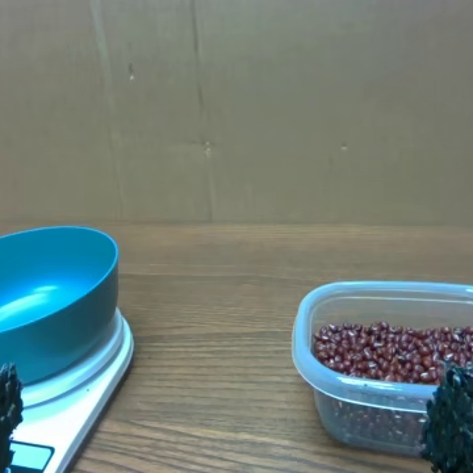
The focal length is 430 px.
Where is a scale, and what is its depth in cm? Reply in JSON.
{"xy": [66, 400], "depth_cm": 31.3}
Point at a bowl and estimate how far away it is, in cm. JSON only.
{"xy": [13, 302], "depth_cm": 39.7}
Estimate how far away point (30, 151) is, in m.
0.670
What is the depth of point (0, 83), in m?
0.634
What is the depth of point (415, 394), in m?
0.233
